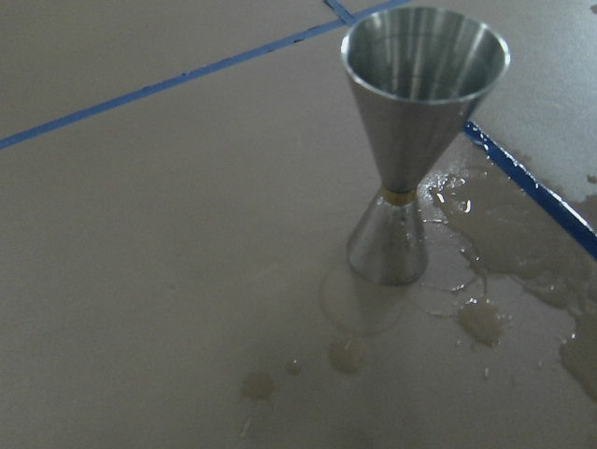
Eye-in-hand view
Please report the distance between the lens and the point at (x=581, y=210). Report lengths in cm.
The point at (x=581, y=210) sits about 22.9 centimetres away.
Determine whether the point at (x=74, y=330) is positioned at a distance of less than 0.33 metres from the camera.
yes
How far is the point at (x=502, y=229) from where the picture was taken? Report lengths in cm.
Roughly 22.6 centimetres.
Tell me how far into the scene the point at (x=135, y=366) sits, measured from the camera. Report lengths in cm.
That's 20.2 centimetres.
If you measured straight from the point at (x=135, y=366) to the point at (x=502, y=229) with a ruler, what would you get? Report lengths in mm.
The distance is about 194 millimetres.
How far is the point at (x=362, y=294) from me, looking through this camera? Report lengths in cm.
About 21.3 centimetres from the camera.
